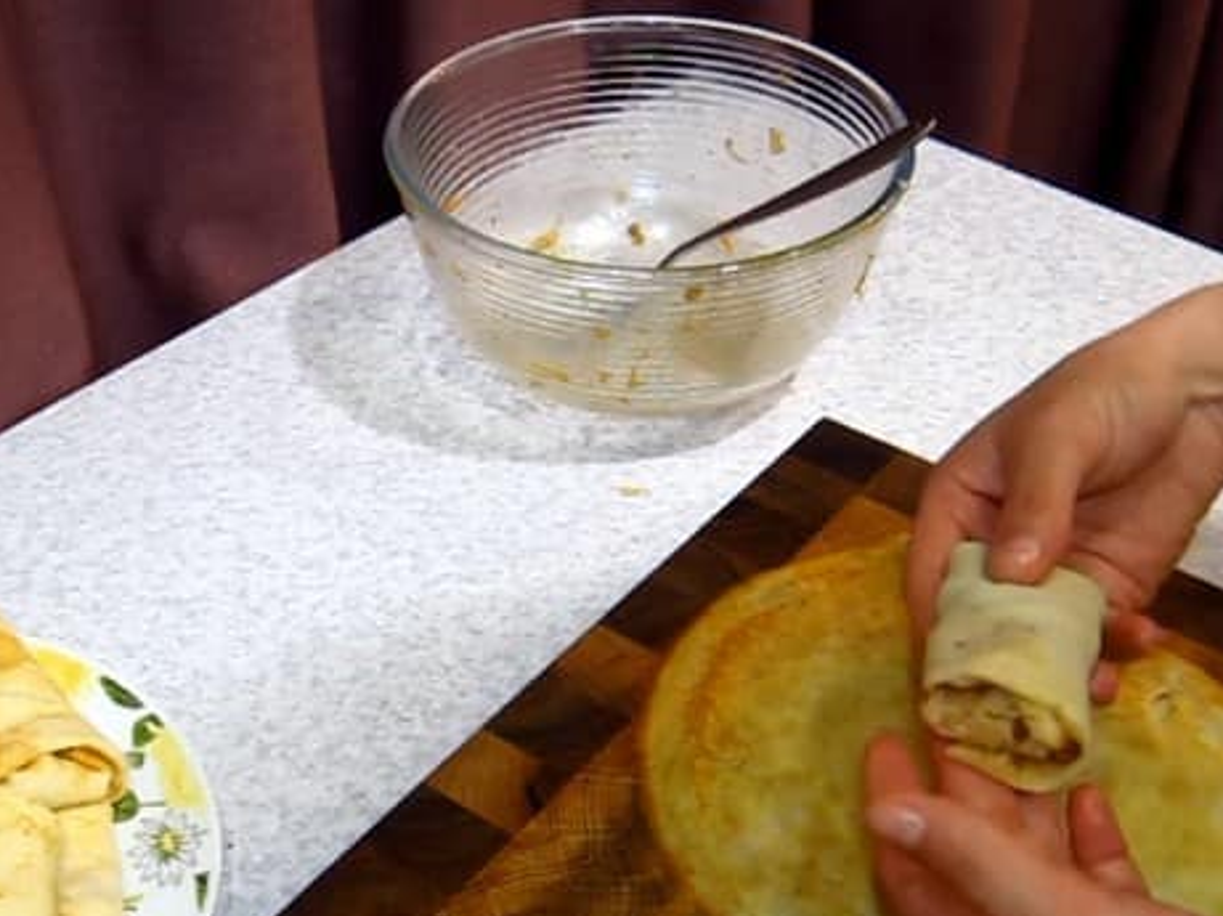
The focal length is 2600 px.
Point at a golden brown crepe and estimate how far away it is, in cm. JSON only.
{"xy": [847, 686], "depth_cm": 84.3}
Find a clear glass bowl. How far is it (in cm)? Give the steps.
Position in the image: (632, 187)
Edges: (399, 187), (887, 213)
Size in the image = √((887 − 399)² + (213 − 187)²) = 489 px
Physical size ≈ 20.8 cm
Depth = focal length × physical size / size in the image = 2600 × 20.8 / 489 = 110.6 cm
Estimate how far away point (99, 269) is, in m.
1.194
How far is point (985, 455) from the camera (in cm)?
87.6
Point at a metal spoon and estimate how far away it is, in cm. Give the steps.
Position in the image: (815, 184)
Edges: (659, 264), (932, 126)
Size in the image = √((932 − 659)² + (264 − 126)²) = 306 px
Physical size ≈ 12.2 cm
Depth = focal length × physical size / size in the image = 2600 × 12.2 / 306 = 103.7 cm
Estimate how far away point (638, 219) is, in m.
1.125
